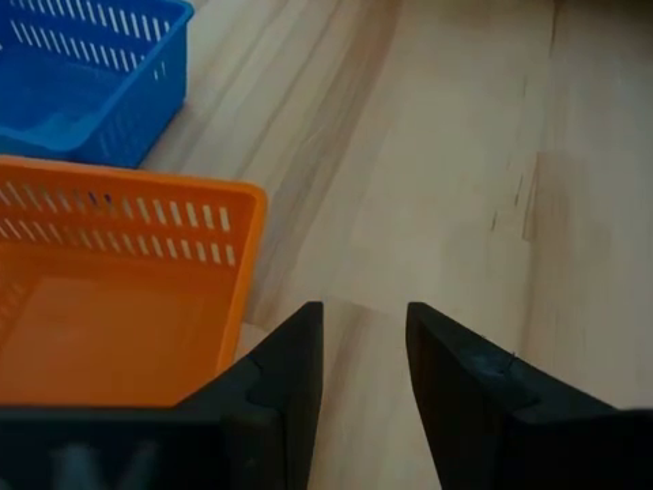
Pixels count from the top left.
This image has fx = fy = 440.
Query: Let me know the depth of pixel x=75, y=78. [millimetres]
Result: approximately 281 millimetres
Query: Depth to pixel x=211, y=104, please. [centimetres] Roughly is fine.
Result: approximately 28 centimetres
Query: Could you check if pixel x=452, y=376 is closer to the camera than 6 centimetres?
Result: no
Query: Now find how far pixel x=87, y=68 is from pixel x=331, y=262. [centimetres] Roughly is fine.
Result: approximately 21 centimetres
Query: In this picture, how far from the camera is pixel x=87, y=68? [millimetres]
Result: approximately 285 millimetres
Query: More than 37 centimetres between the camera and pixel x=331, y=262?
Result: no
